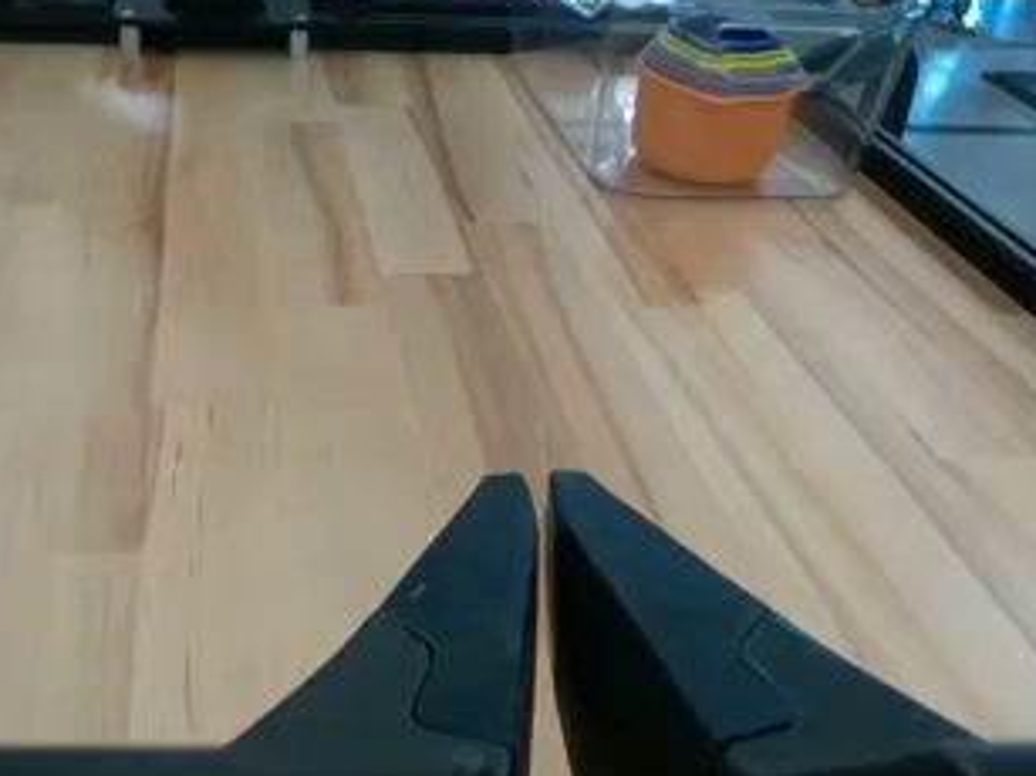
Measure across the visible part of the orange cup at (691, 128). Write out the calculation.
True size ~ 7.7 cm
Edges: (636, 121), (783, 141)
Apparent size = sqrt((783 - 636)**2 + (141 - 121)**2) = 148 px
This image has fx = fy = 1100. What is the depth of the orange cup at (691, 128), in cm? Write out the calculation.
Distance from the camera = focal length * true size / apparent size = 1100 * 7.7 / 148 = 57.2 cm
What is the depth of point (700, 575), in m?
0.08
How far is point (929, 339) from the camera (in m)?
0.48
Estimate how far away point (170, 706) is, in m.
0.28
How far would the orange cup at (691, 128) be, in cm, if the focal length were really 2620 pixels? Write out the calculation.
Distance from the camera = focal length * true size / apparent size = 2620 * 7.7 / 148 = 136.3 cm
